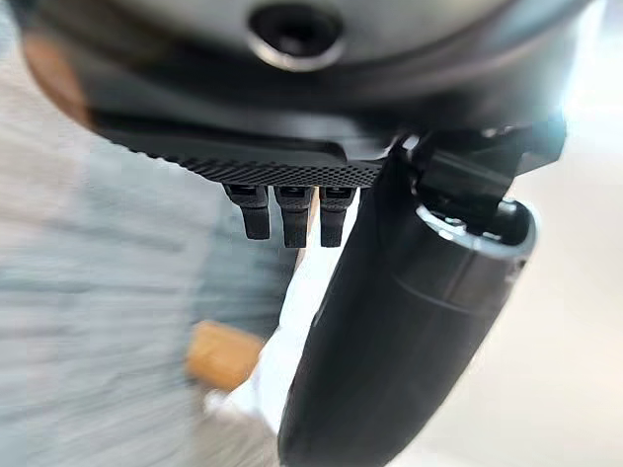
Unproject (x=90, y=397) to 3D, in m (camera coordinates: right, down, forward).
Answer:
(-0.535, 0.398, 0.737)

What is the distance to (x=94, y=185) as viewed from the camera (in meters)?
0.698

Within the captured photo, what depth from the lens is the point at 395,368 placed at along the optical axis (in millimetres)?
61

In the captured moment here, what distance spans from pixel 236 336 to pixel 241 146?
36.10 inches

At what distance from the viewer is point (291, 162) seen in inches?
2.91

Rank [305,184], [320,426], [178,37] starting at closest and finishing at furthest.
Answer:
[178,37] < [320,426] < [305,184]

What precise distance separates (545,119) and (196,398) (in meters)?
1.215

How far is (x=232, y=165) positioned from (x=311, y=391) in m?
0.060

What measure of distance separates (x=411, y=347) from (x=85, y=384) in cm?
93.2

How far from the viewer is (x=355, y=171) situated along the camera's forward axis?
81 millimetres

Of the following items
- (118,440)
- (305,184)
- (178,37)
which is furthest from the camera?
(118,440)

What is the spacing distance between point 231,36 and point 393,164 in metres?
0.037

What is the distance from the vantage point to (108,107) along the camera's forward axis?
55 mm

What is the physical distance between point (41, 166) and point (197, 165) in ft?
2.437

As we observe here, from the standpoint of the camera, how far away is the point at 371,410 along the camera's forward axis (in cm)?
6.5

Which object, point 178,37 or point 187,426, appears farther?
point 187,426

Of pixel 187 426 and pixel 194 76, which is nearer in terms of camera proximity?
pixel 194 76

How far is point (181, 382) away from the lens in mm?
959

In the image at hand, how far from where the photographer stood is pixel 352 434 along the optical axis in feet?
0.224

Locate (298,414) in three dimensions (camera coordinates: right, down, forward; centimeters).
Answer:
(-0.3, 4.7, 7.6)

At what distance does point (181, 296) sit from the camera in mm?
923

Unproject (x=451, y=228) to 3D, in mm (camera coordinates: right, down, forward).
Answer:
(26, -1, 54)

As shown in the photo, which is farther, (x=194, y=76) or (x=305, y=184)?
(x=305, y=184)
